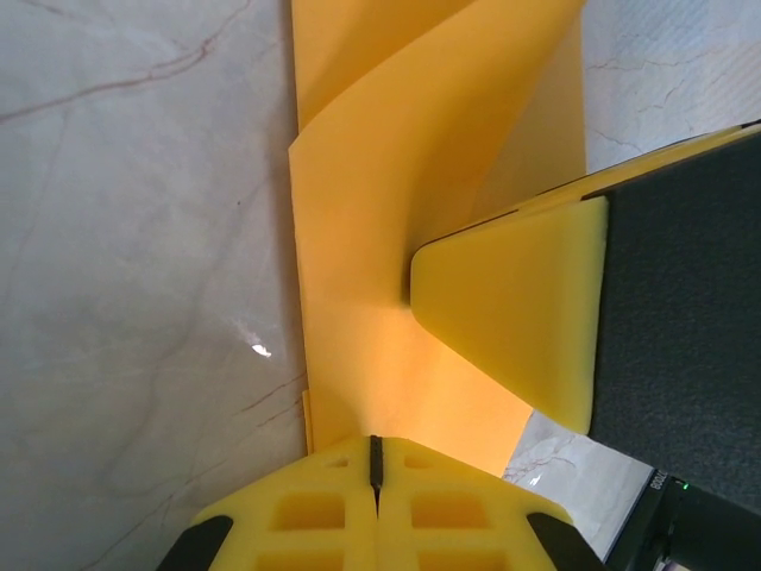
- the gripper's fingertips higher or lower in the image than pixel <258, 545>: higher
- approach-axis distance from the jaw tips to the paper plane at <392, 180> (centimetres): 1.7
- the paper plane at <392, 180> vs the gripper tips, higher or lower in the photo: higher
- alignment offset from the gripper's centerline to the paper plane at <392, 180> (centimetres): right: 0.3 and up: 5.2
